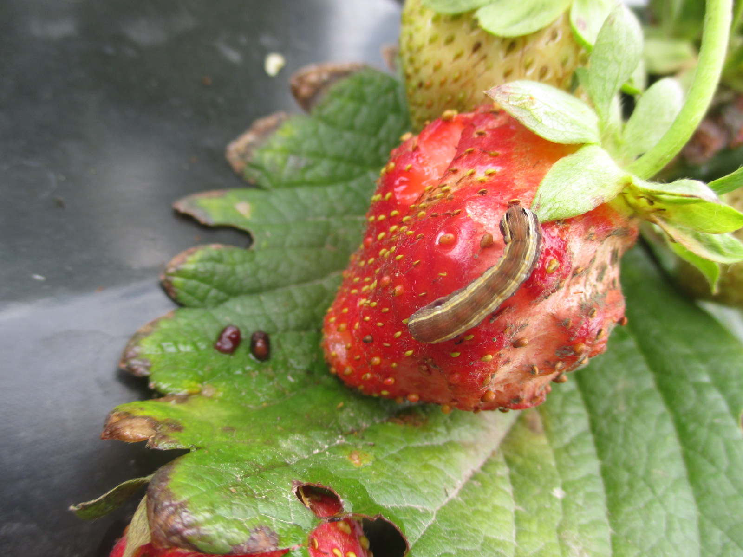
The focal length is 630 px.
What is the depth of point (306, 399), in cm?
8.0
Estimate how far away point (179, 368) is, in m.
0.076
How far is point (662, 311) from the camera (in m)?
0.106
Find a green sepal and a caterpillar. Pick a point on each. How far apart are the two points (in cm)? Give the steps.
Green sepal: at (613, 58), depth ≈ 7.1 cm
Caterpillar: at (485, 285), depth ≈ 6.0 cm
Difference across the image ≈ 3.0 cm
Depth difference = 7.1 - 6.0 = 1.1 cm
Total distance = √(difference across the image² + depth difference²) = √(3.0² + 1.1²) = 3.2 cm
